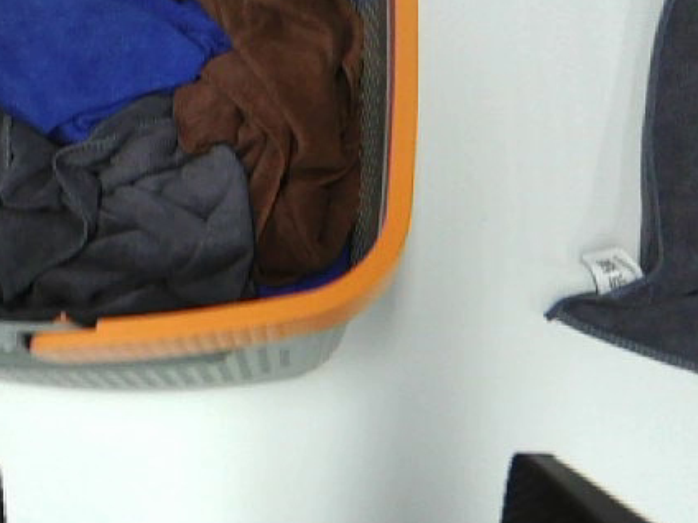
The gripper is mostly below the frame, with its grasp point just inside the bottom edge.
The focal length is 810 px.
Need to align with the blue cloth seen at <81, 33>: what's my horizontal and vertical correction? left 92 millimetres; up 50 millimetres
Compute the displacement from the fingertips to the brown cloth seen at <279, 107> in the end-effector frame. right 20 millimetres; up 15 millimetres; forward 343 millimetres
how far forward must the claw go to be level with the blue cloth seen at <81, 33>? 399 millimetres
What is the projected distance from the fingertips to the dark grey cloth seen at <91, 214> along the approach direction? 326 millimetres
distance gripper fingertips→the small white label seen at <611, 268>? 410 millimetres
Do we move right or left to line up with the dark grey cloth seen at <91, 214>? left
